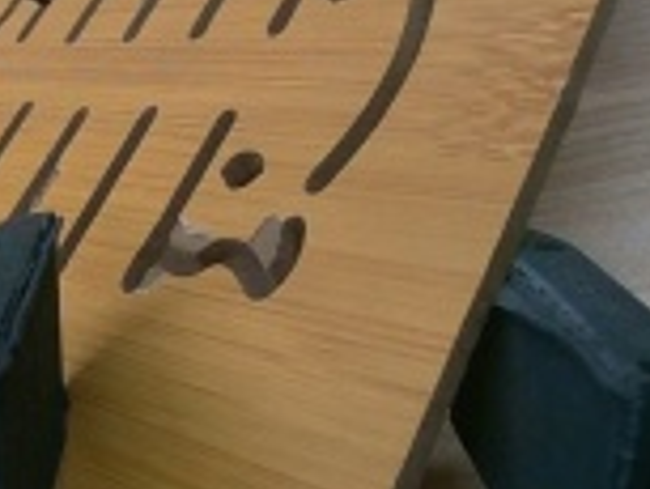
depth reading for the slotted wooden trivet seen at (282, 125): 101 millimeters.
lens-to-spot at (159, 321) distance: 94 millimeters.
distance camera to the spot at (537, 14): 94 millimeters.
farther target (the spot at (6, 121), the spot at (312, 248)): The spot at (6, 121).
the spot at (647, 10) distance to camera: 157 millimeters.
